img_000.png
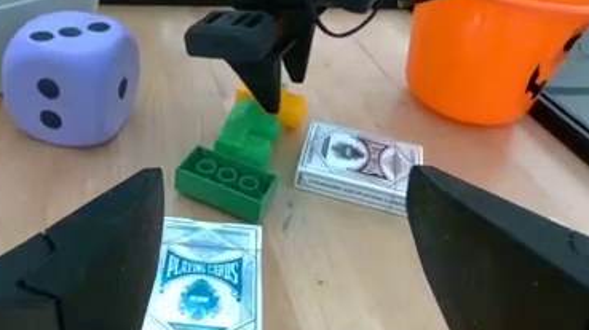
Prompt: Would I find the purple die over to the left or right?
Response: left

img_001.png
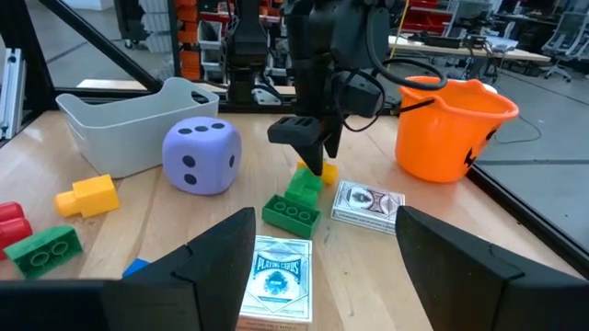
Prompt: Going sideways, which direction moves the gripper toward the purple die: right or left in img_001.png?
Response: left

